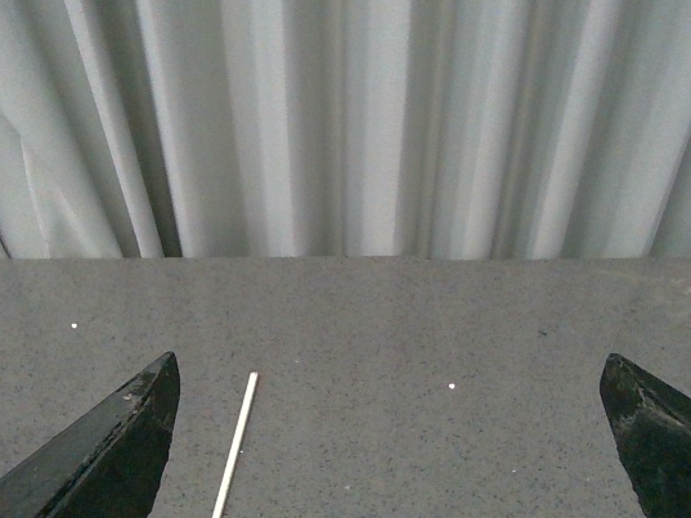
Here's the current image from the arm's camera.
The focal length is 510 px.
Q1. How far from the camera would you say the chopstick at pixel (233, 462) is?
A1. 41.4 centimeters

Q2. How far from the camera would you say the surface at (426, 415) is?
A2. 45.9 centimeters

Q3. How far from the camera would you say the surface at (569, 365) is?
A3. 51.3 centimeters

